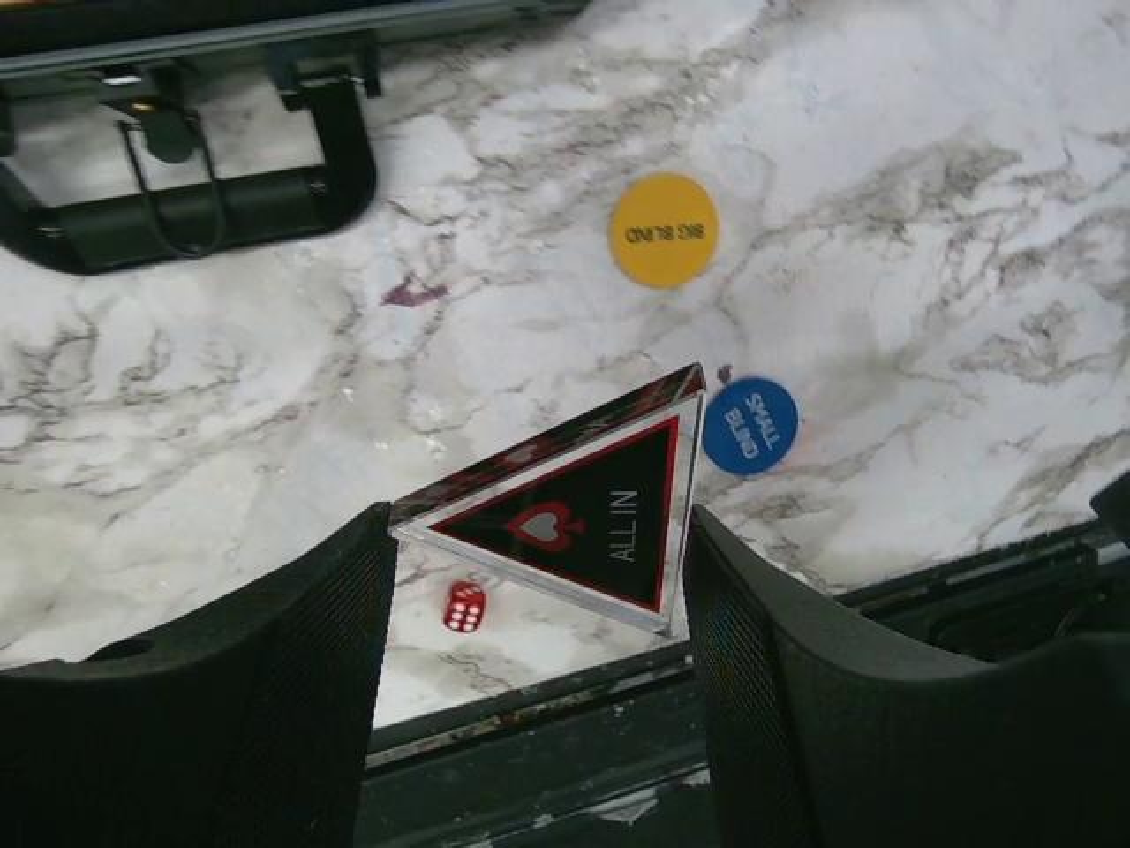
[request] Before the grasp: does the blue disc seen at x=751, y=424 fit within a 30 mm grip aperture?
1) No
2) Yes
[reply] 1)
[request] How far should the jaws open to grab the yellow disc seen at x=664, y=219?
1) 48 mm
2) 7 mm
3) 13 mm
4) 25 mm
[reply] 1)
[request] How much distance separates the camera from the blue disc seen at x=751, y=424?
1) 582 mm
2) 1754 mm
3) 1011 mm
4) 336 mm
[reply] 4)
[request] Give the 3D distance separating the blue disc seen at x=751, y=424 and the yellow disc seen at x=664, y=219.
1) 106 mm
2) 50 mm
[reply] 1)
